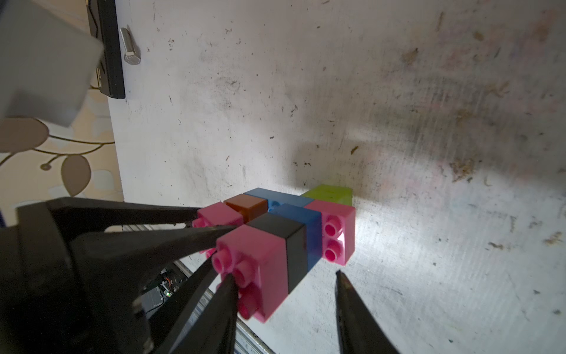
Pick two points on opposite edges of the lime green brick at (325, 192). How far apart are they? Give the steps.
Actual size ~ 3.7 cm
Edge pixels: (310, 189), (352, 197)
Apparent size = sqrt((352 - 310)**2 + (197 - 189)**2) = 43 px
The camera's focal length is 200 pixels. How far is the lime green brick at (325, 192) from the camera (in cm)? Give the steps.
Distance = focal length * actual size / apparent size = 200 * 3.7 / 43 = 17.2 cm
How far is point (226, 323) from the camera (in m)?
0.083
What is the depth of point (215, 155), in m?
0.275
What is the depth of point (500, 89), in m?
0.113
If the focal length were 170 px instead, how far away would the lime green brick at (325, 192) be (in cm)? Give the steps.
Distance = focal length * actual size / apparent size = 170 * 3.7 / 43 = 14.6 cm
